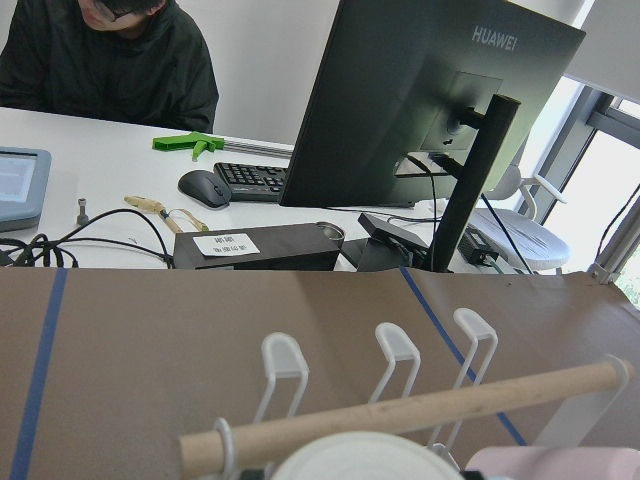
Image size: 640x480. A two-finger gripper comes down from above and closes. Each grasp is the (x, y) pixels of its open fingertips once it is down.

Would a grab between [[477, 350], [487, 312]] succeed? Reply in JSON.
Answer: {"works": false, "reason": "finger_hits_object"}

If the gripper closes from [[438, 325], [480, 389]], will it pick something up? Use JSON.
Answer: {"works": true}

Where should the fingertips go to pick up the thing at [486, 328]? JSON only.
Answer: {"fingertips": [[434, 359], [480, 351]]}

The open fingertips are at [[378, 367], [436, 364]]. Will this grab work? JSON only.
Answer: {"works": false, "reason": "finger_hits_object"}

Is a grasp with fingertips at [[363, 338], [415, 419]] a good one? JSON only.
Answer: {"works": true}

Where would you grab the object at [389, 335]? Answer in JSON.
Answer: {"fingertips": [[351, 379], [412, 373]]}

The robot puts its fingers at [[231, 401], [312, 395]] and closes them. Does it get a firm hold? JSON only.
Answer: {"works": true}

